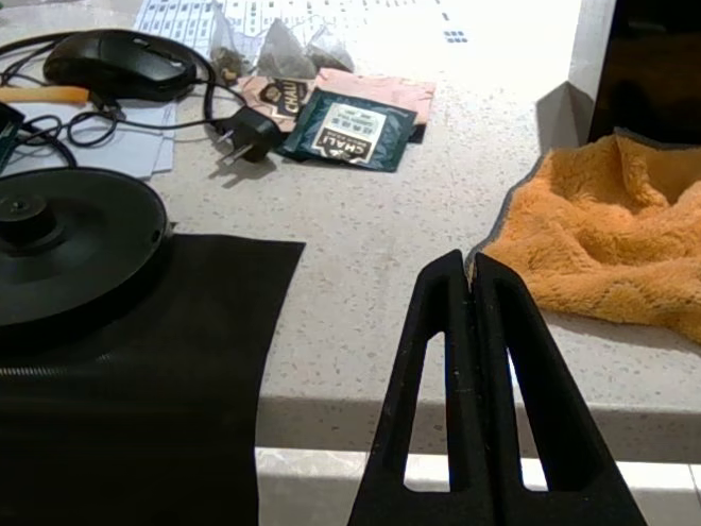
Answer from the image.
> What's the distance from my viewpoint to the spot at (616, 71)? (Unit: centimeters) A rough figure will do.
41 cm
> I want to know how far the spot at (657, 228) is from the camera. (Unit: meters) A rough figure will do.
0.36 m
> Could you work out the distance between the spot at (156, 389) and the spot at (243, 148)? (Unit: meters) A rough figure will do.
0.19 m
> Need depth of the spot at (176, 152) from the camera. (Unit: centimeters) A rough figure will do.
48 cm
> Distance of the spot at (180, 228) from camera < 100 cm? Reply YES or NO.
YES
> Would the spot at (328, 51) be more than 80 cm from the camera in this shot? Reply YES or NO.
NO
